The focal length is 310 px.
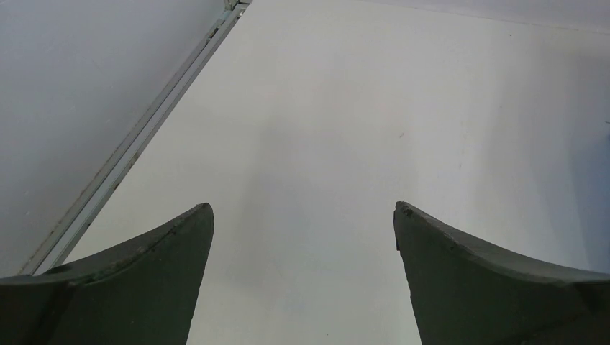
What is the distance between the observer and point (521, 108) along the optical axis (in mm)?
337

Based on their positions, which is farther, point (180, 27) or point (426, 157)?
point (180, 27)

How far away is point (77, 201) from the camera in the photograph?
12.49 inches

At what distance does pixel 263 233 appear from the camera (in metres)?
0.262

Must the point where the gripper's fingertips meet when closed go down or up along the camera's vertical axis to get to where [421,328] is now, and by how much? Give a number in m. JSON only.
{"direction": "down", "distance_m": 0.041}

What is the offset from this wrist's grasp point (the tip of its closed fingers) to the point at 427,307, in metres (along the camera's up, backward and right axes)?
(-0.030, 0.039, 0.045)

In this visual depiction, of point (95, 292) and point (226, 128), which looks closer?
point (95, 292)

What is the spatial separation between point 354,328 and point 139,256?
0.180 metres

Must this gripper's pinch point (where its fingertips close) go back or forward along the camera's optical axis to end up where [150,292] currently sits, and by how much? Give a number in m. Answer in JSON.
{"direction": "back", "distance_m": 0.062}

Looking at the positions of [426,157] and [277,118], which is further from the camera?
[277,118]

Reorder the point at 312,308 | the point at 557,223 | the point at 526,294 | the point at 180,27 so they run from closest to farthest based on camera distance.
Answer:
the point at 526,294 < the point at 312,308 < the point at 557,223 < the point at 180,27

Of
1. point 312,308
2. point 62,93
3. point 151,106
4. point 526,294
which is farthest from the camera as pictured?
point 151,106

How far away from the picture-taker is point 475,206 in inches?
10.67

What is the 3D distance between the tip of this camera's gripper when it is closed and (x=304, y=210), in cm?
12.5

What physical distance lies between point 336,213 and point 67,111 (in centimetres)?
28.1

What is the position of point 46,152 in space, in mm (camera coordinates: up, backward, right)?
(20, -289, -246)

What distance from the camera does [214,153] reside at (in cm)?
31.3

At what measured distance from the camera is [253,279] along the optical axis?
24.1 cm

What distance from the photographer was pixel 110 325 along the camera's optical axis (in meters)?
0.070

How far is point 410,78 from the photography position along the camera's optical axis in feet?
1.210

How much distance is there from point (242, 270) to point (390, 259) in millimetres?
118

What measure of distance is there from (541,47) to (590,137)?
0.155 meters

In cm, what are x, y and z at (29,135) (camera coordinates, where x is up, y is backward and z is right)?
(3.4, -27.2, -24.7)

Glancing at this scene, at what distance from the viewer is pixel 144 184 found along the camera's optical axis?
29.4cm

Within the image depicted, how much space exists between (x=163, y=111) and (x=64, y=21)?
0.123 metres

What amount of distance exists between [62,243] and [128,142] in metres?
0.130

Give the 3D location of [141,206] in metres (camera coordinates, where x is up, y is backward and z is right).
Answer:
(-0.030, -0.281, -0.151)
